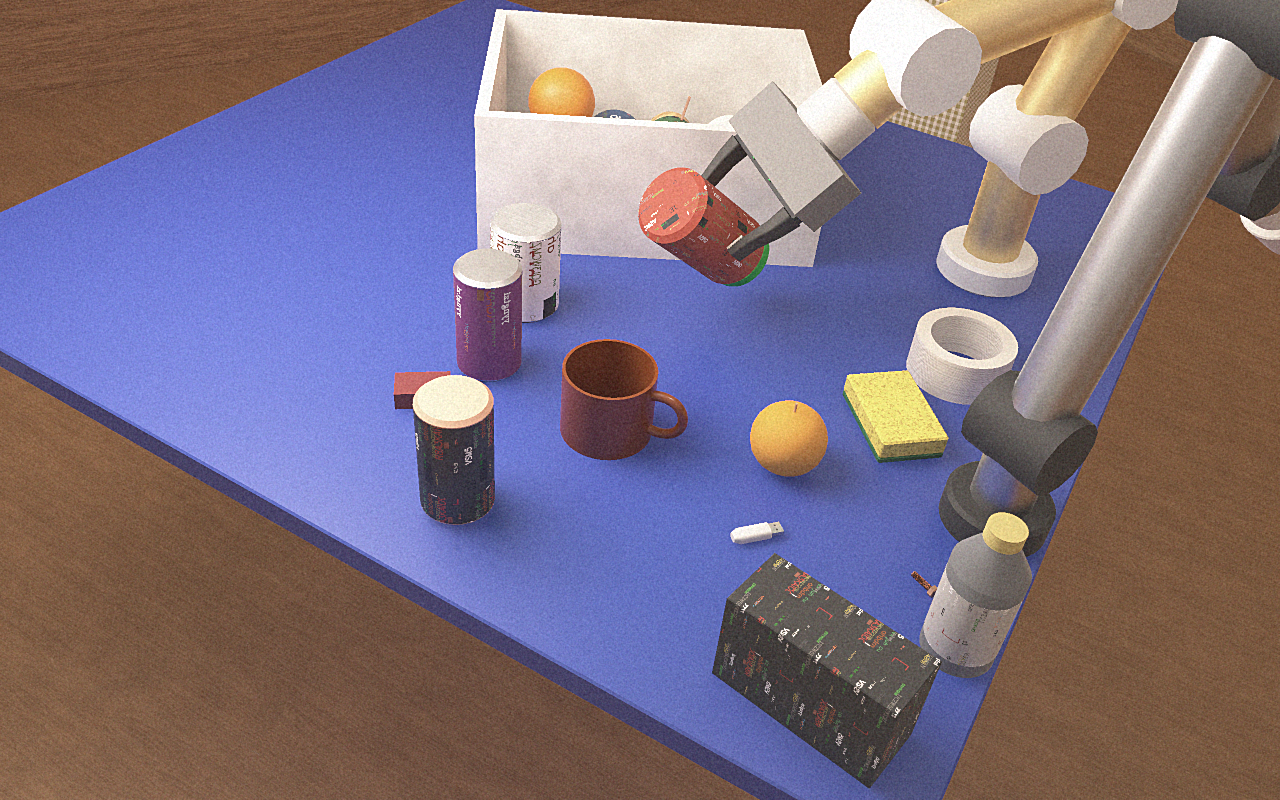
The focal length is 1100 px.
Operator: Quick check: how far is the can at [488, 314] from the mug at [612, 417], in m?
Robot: Around 0.16 metres
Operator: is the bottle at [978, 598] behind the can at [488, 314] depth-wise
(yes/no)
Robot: No
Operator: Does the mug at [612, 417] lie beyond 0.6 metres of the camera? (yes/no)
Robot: Yes
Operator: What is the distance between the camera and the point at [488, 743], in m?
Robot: Around 1.65 metres
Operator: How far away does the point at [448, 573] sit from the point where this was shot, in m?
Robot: Around 0.92 metres
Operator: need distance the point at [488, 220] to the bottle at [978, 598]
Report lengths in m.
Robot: Around 0.71 metres
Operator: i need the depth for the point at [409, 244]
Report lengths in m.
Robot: Around 1.29 metres
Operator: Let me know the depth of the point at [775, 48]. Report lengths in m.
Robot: Around 1.44 metres
